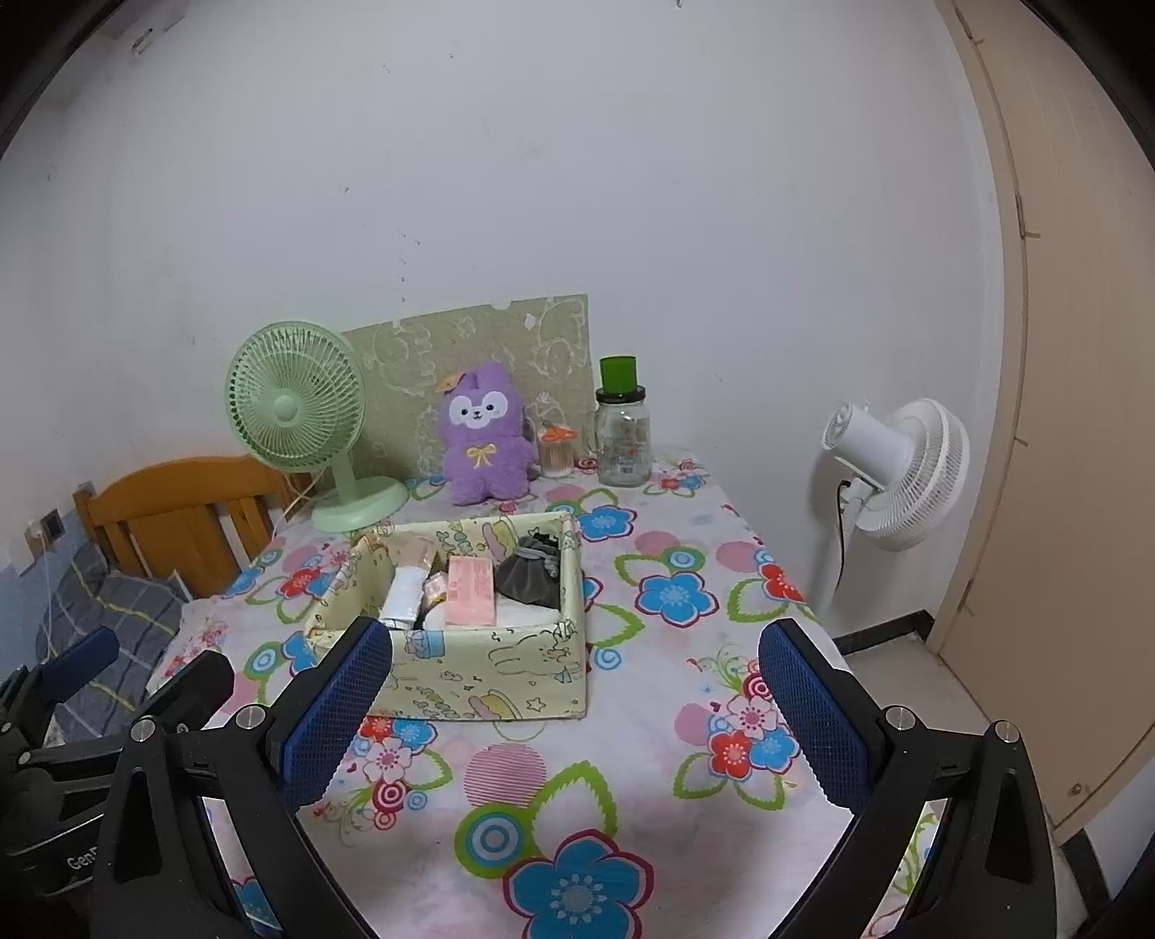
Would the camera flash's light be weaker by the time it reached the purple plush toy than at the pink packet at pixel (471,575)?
yes

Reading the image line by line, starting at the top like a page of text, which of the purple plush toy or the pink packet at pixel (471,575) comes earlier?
the purple plush toy

